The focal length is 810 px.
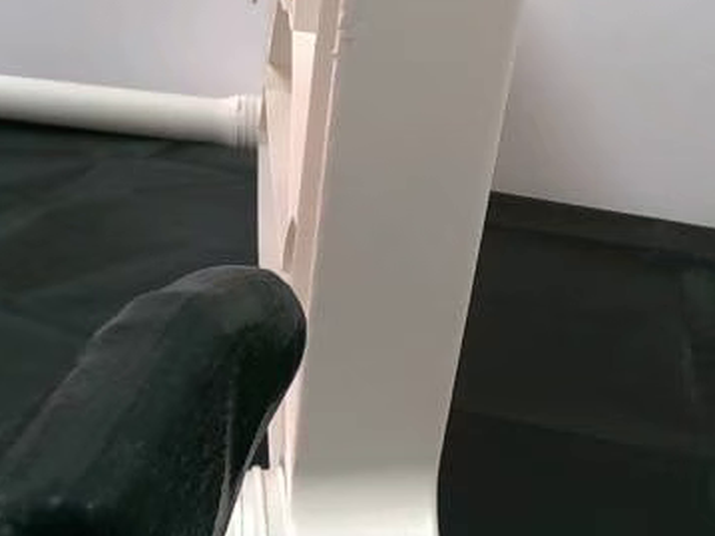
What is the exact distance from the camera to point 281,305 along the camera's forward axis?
0.322 ft

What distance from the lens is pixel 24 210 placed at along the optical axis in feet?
1.662

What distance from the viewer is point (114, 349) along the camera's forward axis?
0.075 metres

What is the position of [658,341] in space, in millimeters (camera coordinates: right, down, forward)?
(166, 41, 429)

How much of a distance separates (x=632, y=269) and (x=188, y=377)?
1.570 feet

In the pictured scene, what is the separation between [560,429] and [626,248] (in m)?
0.232

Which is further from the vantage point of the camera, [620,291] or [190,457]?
[620,291]

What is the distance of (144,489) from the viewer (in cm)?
6.4

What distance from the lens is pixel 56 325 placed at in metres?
0.378

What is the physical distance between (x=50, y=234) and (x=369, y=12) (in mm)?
359

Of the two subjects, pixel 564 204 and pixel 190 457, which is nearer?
pixel 190 457

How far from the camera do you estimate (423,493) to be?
224 mm

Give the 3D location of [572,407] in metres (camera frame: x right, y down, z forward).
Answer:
(0.100, 0.064, 0.365)

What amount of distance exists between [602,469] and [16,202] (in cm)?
38.1

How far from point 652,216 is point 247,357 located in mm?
567

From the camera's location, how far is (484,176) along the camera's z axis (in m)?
0.191

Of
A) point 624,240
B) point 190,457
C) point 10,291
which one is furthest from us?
point 624,240

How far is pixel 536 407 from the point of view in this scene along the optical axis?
1.195 ft

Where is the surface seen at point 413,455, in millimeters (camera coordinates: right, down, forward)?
(16, 51, 221)

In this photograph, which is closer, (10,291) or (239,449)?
(239,449)

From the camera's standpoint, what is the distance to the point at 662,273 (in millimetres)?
507

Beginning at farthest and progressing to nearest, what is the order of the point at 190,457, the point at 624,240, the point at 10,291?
the point at 624,240
the point at 10,291
the point at 190,457

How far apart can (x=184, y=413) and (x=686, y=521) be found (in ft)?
0.910
